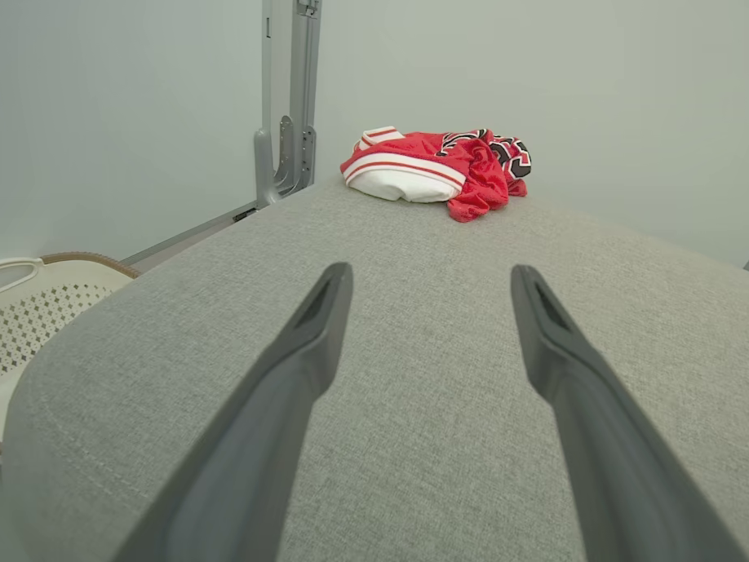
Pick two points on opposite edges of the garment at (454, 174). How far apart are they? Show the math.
Real size ~ 21.9 cm
Edges: (341, 171), (523, 176)
Apparent size = sqrt((523 - 341)**2 + (176 - 171)**2) = 182 px
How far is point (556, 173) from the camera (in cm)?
78.1
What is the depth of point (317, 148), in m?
0.987
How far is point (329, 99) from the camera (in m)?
0.918
